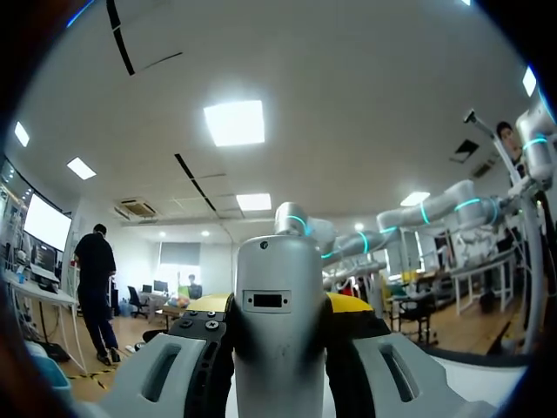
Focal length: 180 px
Operator: Which one is more distant from the lens: the spot at column 207, row 171 or the spot at column 290, row 133?
Robot: the spot at column 207, row 171
Operator: I want to know how far the spot at column 207, row 171 is from the spot at column 356, row 84.
Robot: ~2.2 m
Operator: Say which is nearer to the lens: the spot at column 280, row 312 or the spot at column 356, row 84.
Robot: the spot at column 280, row 312
